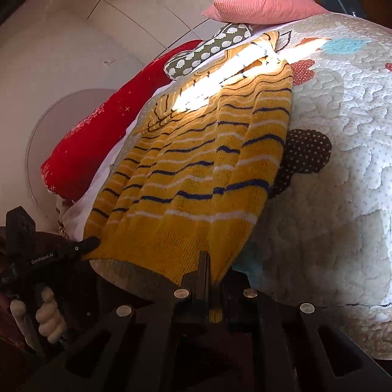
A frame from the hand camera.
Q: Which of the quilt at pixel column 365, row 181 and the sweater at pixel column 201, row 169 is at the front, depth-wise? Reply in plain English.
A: The quilt, by the look of it.
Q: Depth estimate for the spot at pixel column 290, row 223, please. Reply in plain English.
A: That's 4.4 inches.
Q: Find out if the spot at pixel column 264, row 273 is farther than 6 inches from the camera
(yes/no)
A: no
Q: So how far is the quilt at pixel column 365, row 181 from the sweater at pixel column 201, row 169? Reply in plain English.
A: About 5.6 inches.
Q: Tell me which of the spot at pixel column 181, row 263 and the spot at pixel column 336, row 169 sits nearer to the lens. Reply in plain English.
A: Pretty sure it's the spot at pixel column 336, row 169.
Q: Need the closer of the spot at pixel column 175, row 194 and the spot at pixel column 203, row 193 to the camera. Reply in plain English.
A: Should be the spot at pixel column 203, row 193.
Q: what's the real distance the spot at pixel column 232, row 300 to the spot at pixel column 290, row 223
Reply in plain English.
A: Best guess: 2.6 inches.
